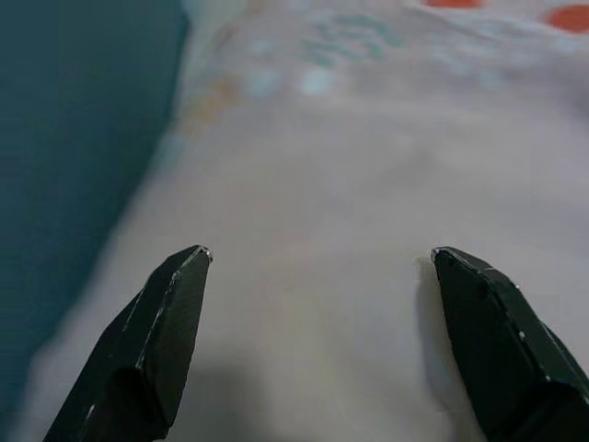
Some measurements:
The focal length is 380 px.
depth at pixel (x=186, y=327) ... 8.8 centimetres.
pixel (x=374, y=342) z distance from camera ... 11.1 centimetres.
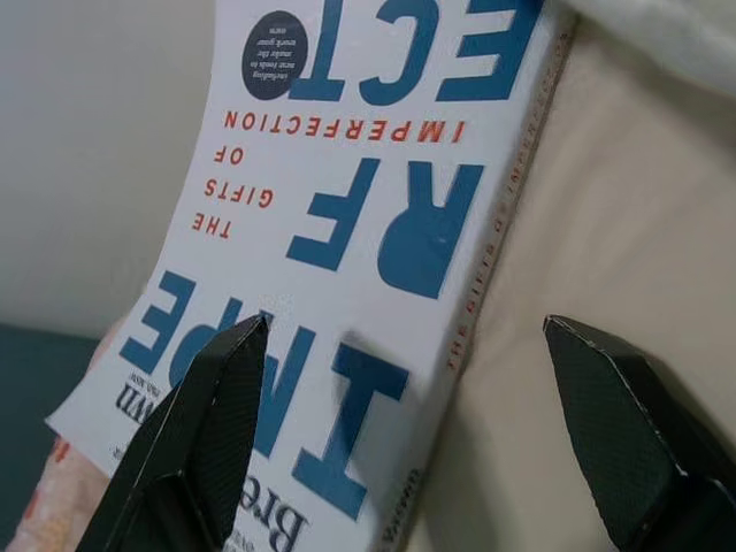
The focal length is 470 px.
depth at pixel (x=154, y=413) ... 7.4 centimetres.
pixel (x=353, y=522) z distance from camera ... 11.6 centimetres.
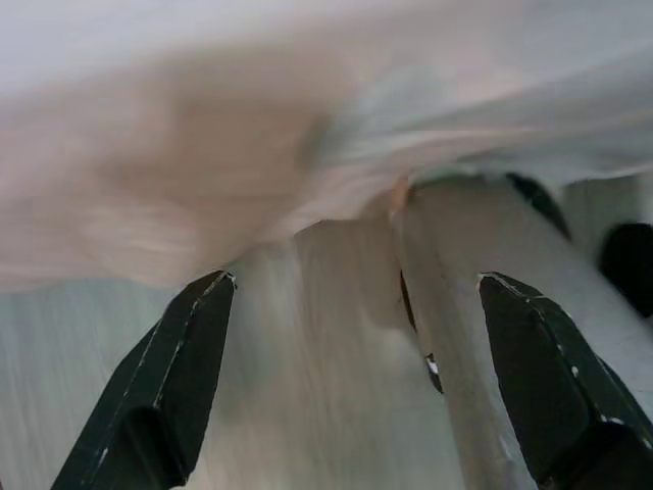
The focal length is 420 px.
depth at pixel (x=630, y=403) ... 6.8 centimetres.
pixel (x=360, y=255) z distance from camera ... 55.8 centimetres.
